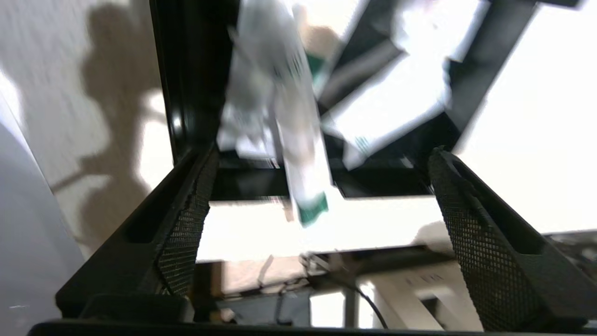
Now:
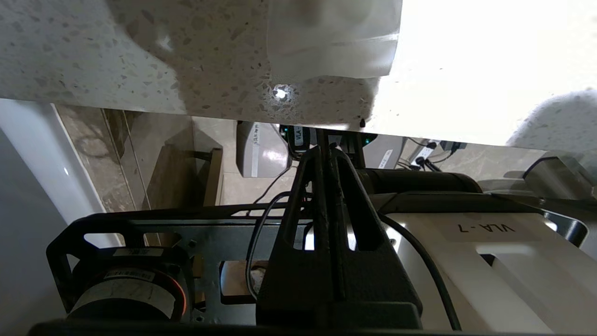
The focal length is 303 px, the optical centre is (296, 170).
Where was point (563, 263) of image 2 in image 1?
[460, 291]
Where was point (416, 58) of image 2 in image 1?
[348, 213]
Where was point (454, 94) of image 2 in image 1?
[369, 222]
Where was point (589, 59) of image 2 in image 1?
[422, 202]
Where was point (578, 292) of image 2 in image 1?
[467, 307]
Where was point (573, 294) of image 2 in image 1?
[465, 308]
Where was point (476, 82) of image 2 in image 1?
[378, 216]
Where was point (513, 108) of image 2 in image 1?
[399, 222]
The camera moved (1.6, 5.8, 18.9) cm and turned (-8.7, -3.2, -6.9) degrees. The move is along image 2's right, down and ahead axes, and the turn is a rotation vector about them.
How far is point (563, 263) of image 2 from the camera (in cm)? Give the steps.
In image 1: (460, 291)
Lens distortion: small
Corrected for the turn = (460, 291) rotated by (8.7, 3.2, 6.9) degrees = (460, 262)
Shift in x = 460 - 563 = -103 px
Pixels from centre = 460 - 296 = 164 px
Depth = (focal length · move right - pixels from centre · move ahead) / shift = (303 · 1.6 - 164 · 18.9) / (-103) = (484.8 - 3099.6) / (-103) = -2614.8 / (-103) = 25.4 cm
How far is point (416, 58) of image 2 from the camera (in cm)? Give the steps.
In image 1: (348, 213)
Lens distortion: small
Corrected for the turn = (348, 213) rotated by (8.7, 3.2, 6.9) degrees = (362, 174)
Shift in y = 174 - 58 = 116 px
Pixels from centre = 174 - 170 = 4 px
Depth = (focal length · move down - pixels from centre · move ahead) / shift = (303 · 5.8 - 4 · 18.9) / 116 = (1757.4 - 75.6) / 116 = 1681.8 / 116 = 14.5 cm
